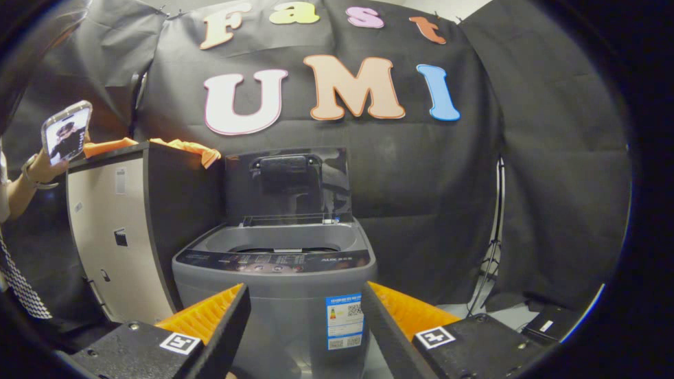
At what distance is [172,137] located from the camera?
1.952 ft

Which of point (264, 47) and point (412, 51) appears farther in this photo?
point (412, 51)

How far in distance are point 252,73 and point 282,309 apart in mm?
794

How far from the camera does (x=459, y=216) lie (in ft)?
2.54

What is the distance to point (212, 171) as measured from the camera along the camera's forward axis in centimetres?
56.1

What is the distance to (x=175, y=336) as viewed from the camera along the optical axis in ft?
0.19

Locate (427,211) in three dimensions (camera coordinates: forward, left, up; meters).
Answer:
(0.745, -0.320, -0.084)

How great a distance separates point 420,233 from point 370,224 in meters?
0.20

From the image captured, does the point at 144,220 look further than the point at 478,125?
No

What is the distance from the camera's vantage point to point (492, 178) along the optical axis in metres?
0.80

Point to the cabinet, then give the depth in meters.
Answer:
(128, 242), 0.267 meters

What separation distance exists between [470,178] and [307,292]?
0.80 meters

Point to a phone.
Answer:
(66,131)

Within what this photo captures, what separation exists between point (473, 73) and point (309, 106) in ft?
2.77

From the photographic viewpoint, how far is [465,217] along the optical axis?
780 mm

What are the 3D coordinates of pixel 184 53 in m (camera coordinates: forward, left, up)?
(0.589, 0.591, 0.659)

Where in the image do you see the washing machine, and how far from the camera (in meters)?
[275,296], 0.252 meters

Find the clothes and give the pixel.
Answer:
(186,148)

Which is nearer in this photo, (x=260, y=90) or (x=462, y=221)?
(x=260, y=90)

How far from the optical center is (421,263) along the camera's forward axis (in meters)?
0.75

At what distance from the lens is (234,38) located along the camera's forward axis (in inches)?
24.76
